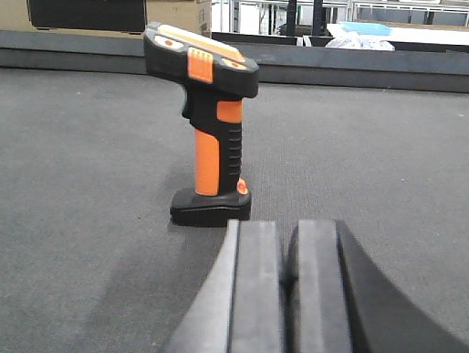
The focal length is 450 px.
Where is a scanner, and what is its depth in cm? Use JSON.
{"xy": [209, 136], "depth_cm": 41.8}
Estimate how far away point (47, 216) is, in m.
0.438
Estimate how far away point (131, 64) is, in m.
0.989
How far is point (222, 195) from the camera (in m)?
0.434
